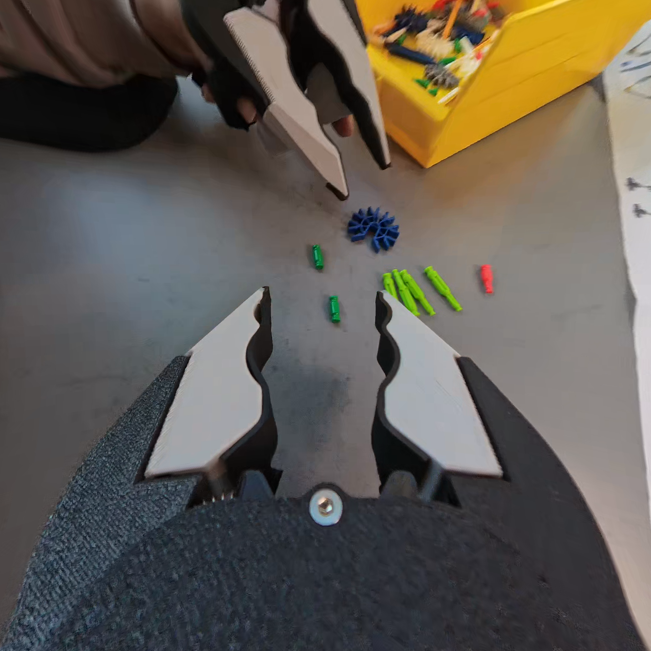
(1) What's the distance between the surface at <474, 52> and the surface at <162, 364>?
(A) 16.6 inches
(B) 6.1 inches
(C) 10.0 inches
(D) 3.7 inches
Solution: A
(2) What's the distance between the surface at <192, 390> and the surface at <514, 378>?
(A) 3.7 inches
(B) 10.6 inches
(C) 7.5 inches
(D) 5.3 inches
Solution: C
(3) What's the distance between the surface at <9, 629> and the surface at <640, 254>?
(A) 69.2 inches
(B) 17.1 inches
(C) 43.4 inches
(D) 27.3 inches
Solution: B
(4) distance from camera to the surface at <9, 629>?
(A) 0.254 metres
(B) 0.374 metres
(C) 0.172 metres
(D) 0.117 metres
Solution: D
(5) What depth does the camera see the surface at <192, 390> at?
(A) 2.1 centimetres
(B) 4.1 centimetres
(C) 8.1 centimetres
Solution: C
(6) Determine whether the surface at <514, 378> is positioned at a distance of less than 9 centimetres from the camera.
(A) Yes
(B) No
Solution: B
